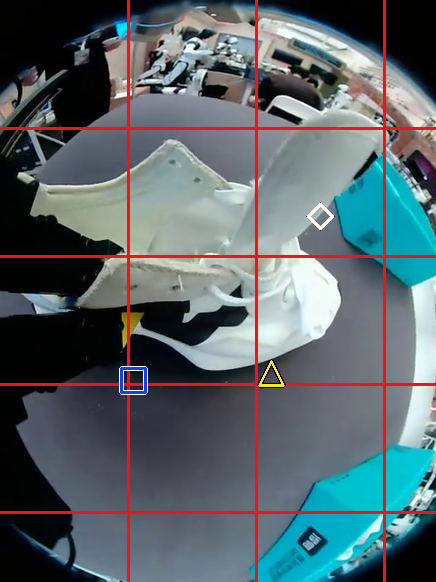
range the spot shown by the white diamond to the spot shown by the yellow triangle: 27.1 cm
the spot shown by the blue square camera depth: 16.7 cm
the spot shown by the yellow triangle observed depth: 19.3 cm
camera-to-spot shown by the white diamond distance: 27.1 cm
